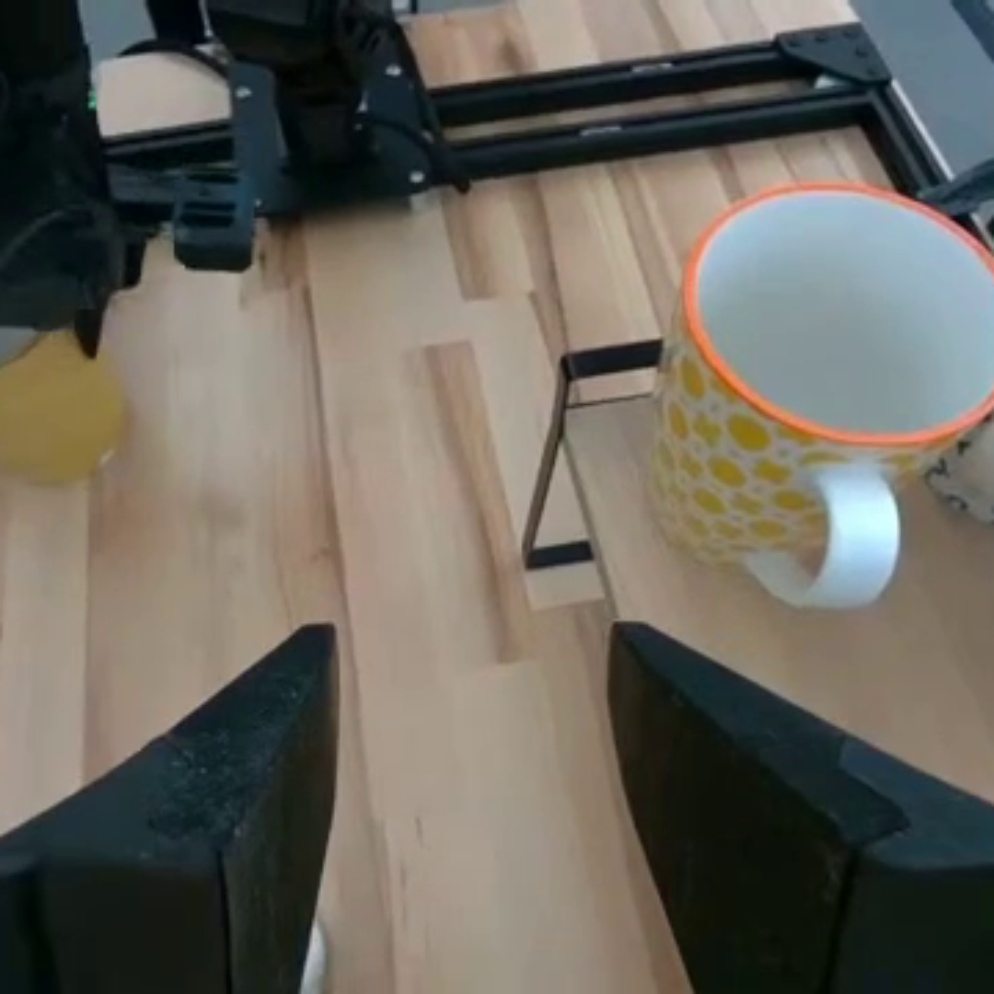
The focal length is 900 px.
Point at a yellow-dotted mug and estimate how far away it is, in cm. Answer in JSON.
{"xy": [843, 343], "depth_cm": 26.1}
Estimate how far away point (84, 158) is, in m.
0.340
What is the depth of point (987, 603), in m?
0.300
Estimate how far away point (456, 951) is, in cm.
39.4
